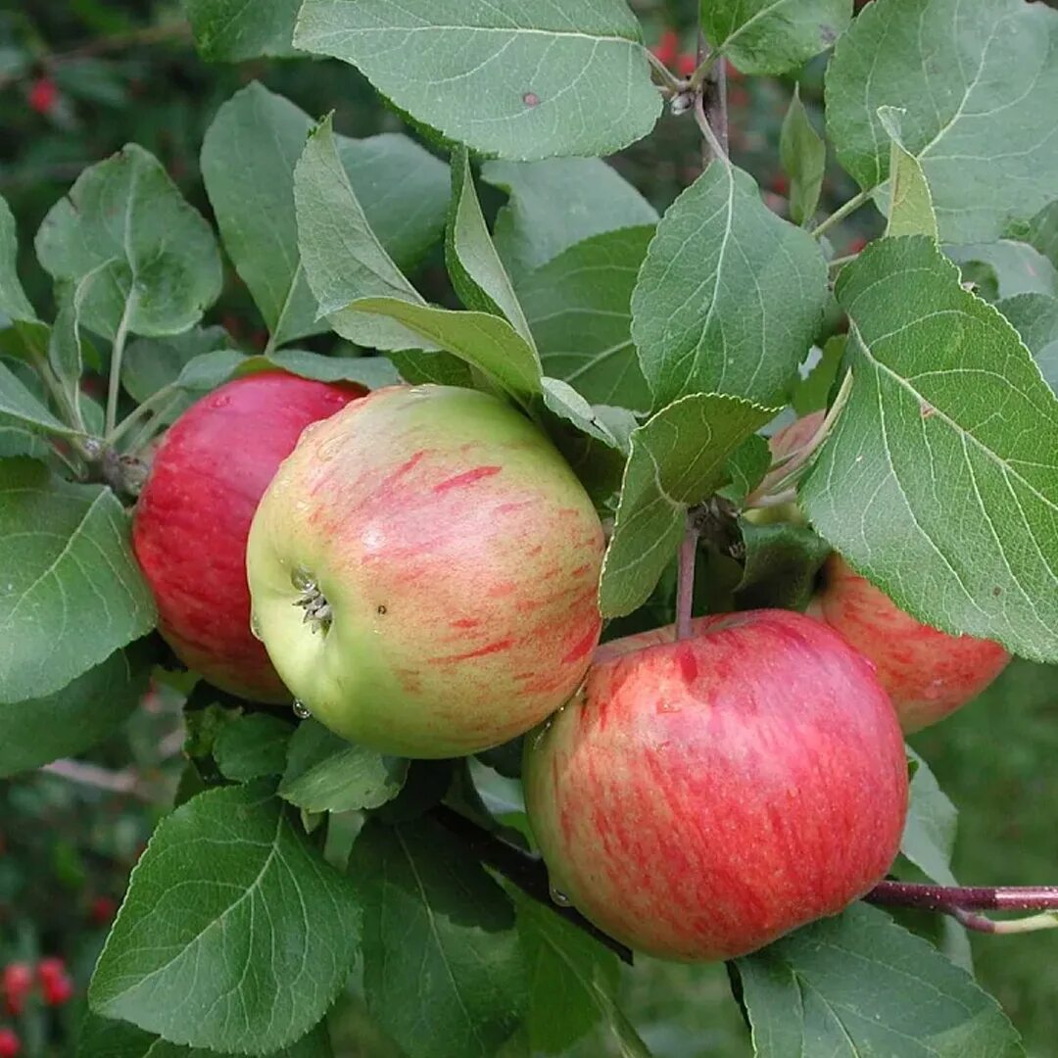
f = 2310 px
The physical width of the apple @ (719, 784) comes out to 3 in.
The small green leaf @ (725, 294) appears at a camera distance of 18 in.
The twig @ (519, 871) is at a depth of 21 in.
